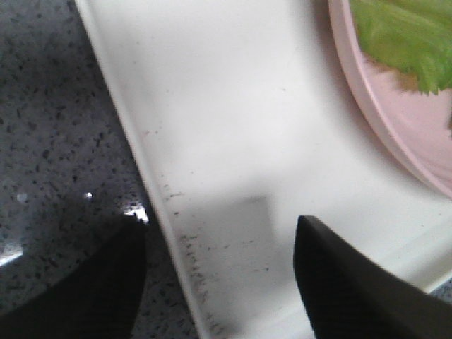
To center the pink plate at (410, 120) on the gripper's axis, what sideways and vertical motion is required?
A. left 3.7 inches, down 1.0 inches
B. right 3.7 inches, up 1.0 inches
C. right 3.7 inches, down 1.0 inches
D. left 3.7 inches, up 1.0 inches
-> B
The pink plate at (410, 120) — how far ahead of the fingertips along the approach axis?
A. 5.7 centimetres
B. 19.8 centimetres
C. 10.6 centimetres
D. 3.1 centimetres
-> A
